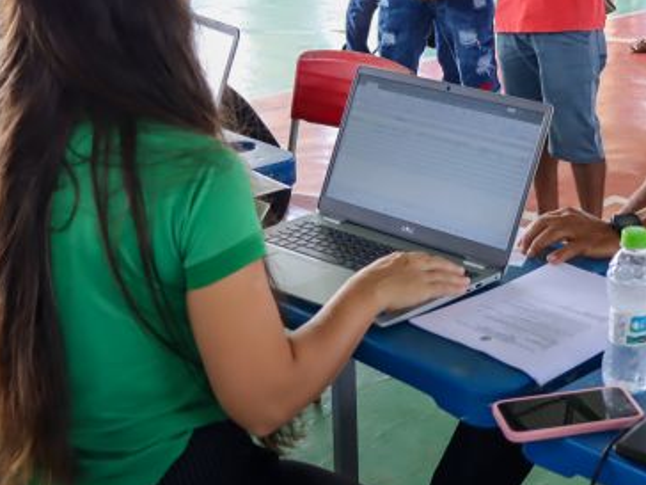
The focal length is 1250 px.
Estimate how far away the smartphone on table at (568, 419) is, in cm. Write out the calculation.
Edge pixels: (496, 424), (639, 405)
Physical size ≈ 17.9 cm
Size in pixels = √((639 - 496)² + (424 - 405)²) = 144 px
Depth = focal length · physical size / size in pixels = 1250 · 17.9 / 144 = 155.4 cm
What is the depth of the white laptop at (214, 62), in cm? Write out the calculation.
Edge pixels: (234, 25), (215, 99)
Physical size ≈ 17.2 cm
Size in pixels = √((234 - 215)² + (99 - 25)²) = 76 px
Depth = focal length · physical size / size in pixels = 1250 · 17.2 / 76 = 282.9 cm
